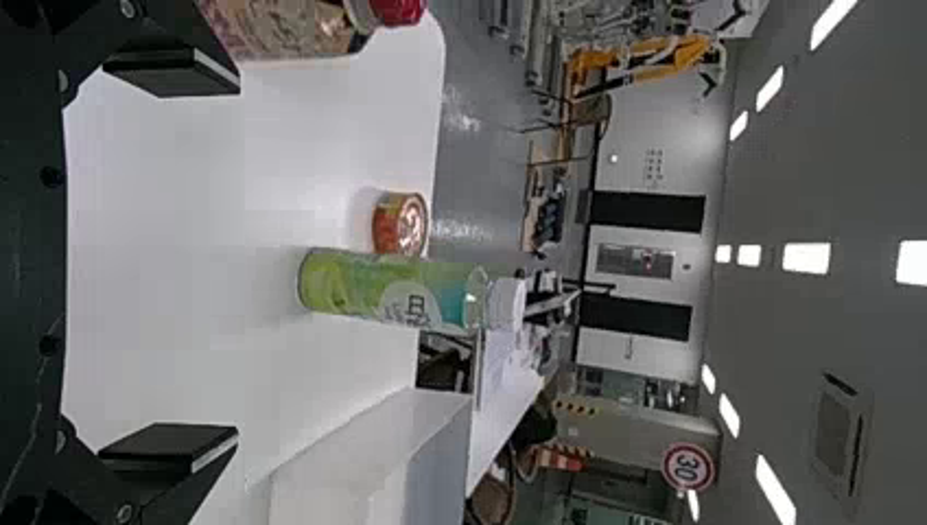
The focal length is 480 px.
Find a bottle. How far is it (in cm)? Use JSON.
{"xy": [433, 296], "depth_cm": 34.3}
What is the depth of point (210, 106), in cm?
29.2
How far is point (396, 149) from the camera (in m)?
0.522
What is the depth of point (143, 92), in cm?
25.1
